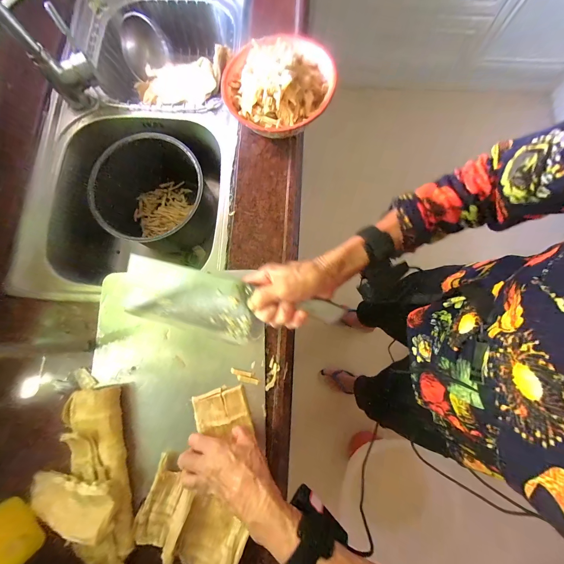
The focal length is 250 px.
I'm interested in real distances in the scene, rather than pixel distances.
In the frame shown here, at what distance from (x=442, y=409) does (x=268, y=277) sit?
0.316m

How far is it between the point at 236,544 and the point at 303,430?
109.0 centimetres

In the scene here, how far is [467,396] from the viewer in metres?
0.318

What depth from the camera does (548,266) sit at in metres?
0.206

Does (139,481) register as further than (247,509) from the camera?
Yes

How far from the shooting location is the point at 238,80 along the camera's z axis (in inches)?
17.99

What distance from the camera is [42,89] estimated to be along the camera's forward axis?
0.465 meters

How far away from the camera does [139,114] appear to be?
51.8 centimetres

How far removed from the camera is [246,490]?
0.282 metres

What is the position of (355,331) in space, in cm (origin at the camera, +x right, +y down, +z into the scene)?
(34.2, 23.1, 116.5)

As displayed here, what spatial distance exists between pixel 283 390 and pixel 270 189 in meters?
0.351

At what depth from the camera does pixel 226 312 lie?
0.331 metres

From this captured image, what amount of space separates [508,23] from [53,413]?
2.304m

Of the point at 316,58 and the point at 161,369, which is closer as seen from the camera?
the point at 161,369

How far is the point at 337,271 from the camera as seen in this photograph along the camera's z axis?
0.307 m

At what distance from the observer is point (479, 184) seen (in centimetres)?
28.1

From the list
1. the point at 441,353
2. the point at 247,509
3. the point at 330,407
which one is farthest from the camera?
the point at 330,407

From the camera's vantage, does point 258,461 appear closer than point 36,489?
Yes

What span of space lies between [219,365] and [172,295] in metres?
0.145

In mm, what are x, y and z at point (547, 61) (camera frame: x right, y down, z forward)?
(1494, -1241, 1406)

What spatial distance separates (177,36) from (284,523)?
0.952 metres

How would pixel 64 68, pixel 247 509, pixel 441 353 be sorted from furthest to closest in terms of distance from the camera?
1. pixel 64 68
2. pixel 441 353
3. pixel 247 509

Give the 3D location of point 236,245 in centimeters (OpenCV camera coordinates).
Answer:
(-8.2, -6.5, 44.7)
